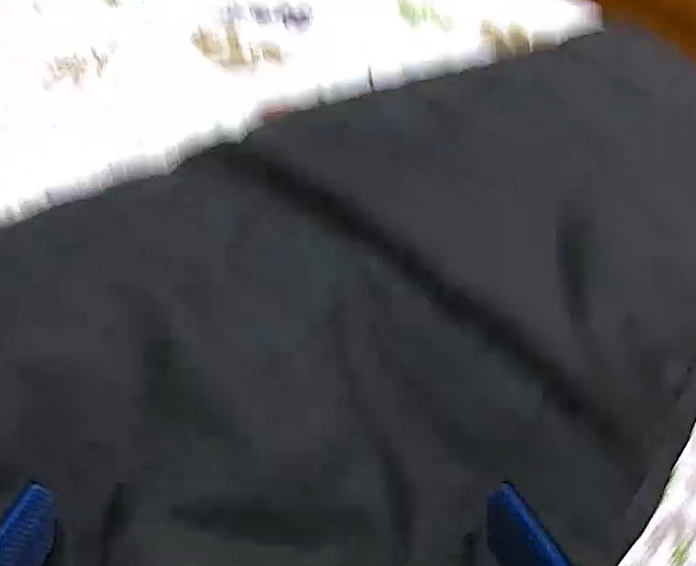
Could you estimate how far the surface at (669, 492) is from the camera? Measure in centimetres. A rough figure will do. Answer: around 17 cm
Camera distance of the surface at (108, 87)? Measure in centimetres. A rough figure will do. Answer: around 30 cm
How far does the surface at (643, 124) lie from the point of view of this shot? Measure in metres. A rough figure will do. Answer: around 0.28 m
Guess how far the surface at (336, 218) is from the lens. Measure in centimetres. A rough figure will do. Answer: around 17 cm
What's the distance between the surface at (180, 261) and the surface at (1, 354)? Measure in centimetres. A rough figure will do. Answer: around 6 cm
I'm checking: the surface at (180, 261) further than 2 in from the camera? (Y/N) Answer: Y
